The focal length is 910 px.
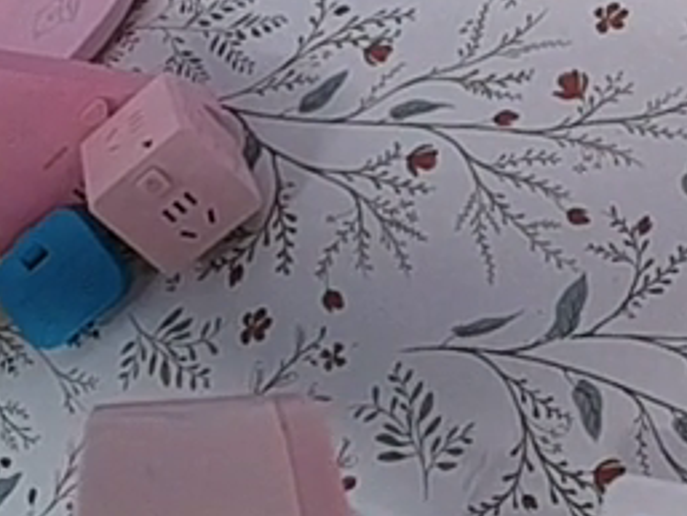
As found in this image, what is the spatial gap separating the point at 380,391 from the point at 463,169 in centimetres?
10.3

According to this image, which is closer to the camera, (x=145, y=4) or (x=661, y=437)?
(x=661, y=437)

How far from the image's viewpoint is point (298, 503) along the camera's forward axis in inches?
3.43

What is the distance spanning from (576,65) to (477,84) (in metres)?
0.047

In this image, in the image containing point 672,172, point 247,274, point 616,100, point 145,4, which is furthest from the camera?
point 145,4

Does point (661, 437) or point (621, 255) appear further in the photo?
point (621, 255)

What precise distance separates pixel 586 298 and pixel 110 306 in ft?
0.792

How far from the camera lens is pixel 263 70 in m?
0.483

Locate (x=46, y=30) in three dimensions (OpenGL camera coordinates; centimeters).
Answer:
(-20.3, 16.3, -60.4)

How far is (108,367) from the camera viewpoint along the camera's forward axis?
440mm

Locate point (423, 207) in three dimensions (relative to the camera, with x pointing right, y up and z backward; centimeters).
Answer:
(3.5, 2.2, -39.3)

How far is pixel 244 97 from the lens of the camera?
0.480 meters

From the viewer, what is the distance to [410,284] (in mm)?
379

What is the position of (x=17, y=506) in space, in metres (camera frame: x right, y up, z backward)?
(-0.165, -0.125, -0.429)

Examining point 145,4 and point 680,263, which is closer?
point 680,263

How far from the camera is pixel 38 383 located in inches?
18.06

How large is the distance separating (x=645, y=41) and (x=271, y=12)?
0.215m

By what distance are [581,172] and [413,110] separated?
9.1 centimetres

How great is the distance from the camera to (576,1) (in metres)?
0.404

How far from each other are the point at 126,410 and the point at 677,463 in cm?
24.6

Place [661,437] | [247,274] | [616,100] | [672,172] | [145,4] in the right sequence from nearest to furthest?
[661,437], [672,172], [616,100], [247,274], [145,4]

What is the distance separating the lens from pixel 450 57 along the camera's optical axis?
1.390 ft

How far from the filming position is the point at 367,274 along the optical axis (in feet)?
1.286
